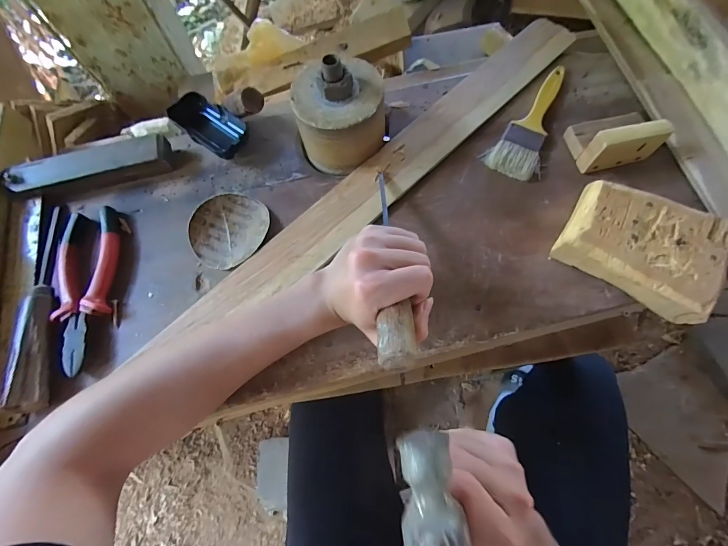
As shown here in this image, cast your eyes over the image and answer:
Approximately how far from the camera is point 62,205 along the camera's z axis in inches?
16.53

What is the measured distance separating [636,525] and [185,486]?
1200 millimetres

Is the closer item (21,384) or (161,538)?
(21,384)

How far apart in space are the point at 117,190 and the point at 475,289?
0.44 metres

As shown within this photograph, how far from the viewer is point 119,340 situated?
1.176 ft

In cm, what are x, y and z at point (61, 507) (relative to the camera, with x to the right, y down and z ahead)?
(-20.7, 16.1, 23.9)

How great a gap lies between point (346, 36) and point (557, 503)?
740 mm

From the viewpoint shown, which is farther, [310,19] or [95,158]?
[310,19]

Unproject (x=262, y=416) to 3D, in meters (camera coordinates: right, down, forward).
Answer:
(-0.301, 0.425, 1.029)

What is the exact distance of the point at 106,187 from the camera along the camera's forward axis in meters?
0.43

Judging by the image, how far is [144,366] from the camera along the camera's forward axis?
0.29 meters

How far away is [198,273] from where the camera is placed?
0.38 metres

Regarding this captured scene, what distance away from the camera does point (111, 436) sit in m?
0.26

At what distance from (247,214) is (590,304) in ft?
1.24

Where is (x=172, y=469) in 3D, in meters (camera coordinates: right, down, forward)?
(-0.564, 0.580, 1.024)

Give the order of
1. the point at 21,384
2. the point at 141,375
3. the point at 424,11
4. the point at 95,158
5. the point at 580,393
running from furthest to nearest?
the point at 424,11, the point at 580,393, the point at 95,158, the point at 21,384, the point at 141,375

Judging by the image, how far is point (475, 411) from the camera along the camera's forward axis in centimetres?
98.8

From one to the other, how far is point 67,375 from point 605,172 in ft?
1.97

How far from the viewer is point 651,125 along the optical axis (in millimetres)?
349

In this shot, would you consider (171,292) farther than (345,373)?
Yes

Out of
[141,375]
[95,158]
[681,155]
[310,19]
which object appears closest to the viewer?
[141,375]

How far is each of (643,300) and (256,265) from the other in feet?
1.26

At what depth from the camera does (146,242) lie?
399 mm
